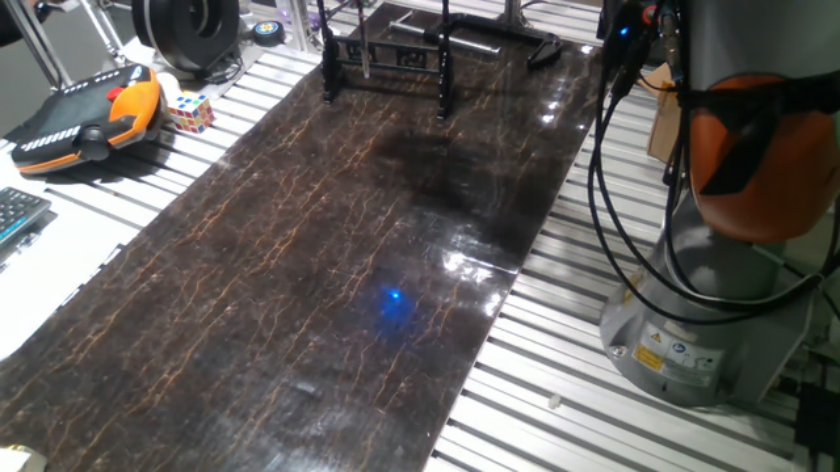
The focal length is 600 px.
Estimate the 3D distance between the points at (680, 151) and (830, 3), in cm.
15.8
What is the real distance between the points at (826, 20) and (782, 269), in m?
0.21
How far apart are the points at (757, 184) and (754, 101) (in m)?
0.07
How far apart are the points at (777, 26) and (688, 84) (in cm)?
8.4
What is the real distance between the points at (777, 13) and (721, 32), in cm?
4.0
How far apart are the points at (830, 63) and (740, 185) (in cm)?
10.5
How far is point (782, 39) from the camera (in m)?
0.44
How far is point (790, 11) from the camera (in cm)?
43.4
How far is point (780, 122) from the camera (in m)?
0.46
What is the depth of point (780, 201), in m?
0.48
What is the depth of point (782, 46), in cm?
44.4
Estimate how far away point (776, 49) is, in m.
0.45
